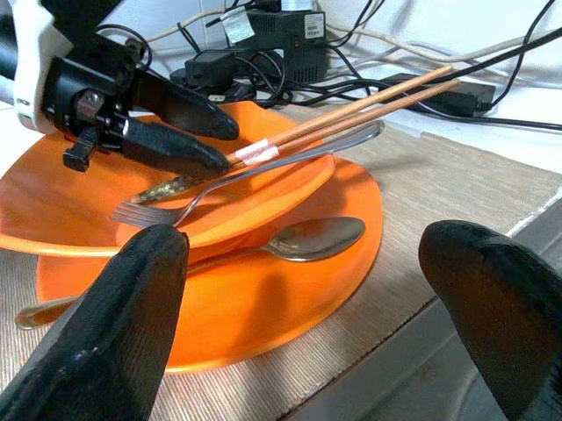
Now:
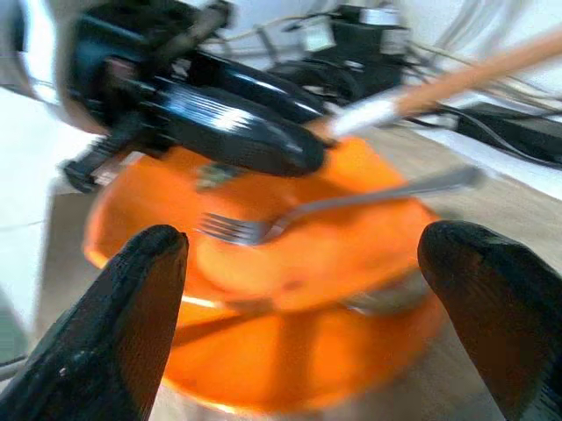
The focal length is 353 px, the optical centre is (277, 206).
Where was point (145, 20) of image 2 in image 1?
moved
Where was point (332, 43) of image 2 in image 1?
[251, 32]
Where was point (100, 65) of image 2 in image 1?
moved
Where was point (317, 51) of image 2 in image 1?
[238, 41]
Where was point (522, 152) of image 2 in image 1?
[441, 112]
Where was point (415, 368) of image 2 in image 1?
[361, 305]
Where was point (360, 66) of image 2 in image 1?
[283, 51]
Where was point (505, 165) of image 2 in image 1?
[427, 125]
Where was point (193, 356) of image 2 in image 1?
hidden
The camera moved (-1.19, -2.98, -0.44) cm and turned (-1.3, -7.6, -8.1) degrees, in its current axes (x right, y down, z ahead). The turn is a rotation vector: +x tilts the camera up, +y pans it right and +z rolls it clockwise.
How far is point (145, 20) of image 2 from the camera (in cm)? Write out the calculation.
Same point in image 1: it moved, so can't triangulate
Estimated depth ≈ 12.9 cm
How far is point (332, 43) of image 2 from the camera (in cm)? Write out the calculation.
Same point in image 1: (251, 32)
Lens distortion: small
With the camera's turn undone = (251, 32) rotated by (1.3, 7.6, 8.1) degrees = (323, 23)
Shift in y = 23 − 43 = -20 px
Pixels from centre = 23 − 206 = -183 px
Depth = (focal length × move down − pixels from centre × move ahead) ÷ shift = (353 × (-2.98) − (-183) × (-0.44)) ÷ (-20) = (-1051.94 − 80.52) ÷ (-20) = -1132.46 ÷ (-20) = 56.6 cm
